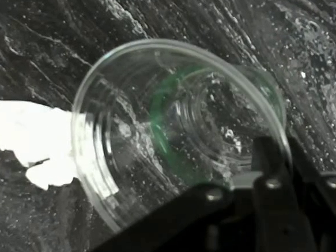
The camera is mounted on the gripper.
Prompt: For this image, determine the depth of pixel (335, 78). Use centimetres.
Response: It's about 22.9 cm away.

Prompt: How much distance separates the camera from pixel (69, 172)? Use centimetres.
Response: Looks like 34.3 cm.

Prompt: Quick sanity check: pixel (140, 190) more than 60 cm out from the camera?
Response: Nope.

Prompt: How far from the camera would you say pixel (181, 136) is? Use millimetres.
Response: Estimated at 279 mm.

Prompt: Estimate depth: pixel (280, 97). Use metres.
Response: Maybe 0.246 m.

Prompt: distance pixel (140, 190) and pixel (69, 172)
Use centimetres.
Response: About 7.0 cm apart.

